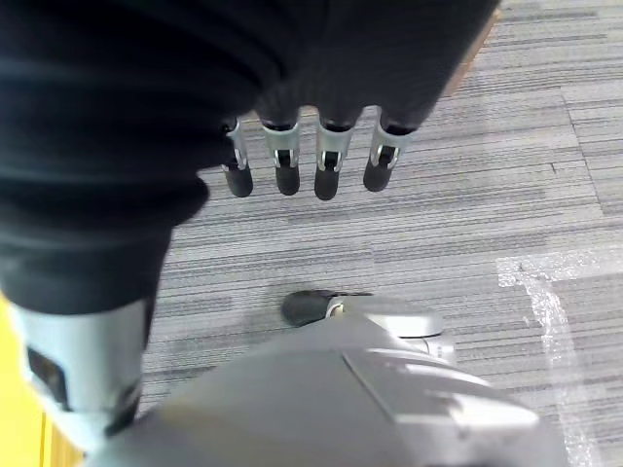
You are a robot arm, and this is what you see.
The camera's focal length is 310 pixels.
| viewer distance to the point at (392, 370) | 17.7cm |
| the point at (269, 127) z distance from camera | 16.9cm |
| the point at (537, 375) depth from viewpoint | 56.4cm |
